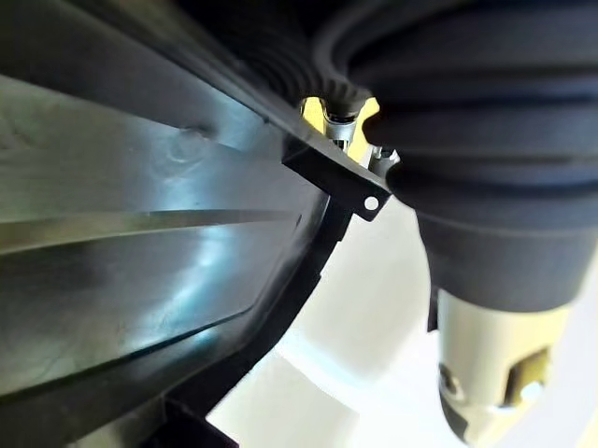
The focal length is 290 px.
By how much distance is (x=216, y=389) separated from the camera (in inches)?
5.47

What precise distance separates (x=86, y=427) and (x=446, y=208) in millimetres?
121

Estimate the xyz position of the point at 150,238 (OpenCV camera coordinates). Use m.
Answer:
(-0.042, -0.001, 0.080)

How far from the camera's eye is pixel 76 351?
0.08 m

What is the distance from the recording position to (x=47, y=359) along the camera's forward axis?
0.07 m

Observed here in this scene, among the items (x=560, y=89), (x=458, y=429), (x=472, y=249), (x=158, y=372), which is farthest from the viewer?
(x=158, y=372)

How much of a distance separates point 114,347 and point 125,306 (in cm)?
1.5

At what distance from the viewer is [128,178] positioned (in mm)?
68

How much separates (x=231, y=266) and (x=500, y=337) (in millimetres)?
94

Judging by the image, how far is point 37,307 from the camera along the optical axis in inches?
2.50

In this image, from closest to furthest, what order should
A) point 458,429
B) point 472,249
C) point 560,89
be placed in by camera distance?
point 560,89
point 472,249
point 458,429

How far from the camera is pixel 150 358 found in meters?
0.10

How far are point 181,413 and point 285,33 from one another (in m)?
0.13

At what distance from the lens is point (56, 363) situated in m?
0.07

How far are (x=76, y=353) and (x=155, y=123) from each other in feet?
0.21

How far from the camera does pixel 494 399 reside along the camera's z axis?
0.258ft

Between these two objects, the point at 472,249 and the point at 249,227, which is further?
the point at 249,227

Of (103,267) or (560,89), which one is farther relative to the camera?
(103,267)

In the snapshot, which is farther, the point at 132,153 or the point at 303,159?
the point at 303,159

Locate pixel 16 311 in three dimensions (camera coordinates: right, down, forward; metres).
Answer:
(-0.060, 0.015, 0.060)

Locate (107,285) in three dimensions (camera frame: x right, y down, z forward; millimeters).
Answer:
(-51, 11, 76)

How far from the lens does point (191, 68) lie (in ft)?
0.22

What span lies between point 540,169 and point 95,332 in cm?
10.8
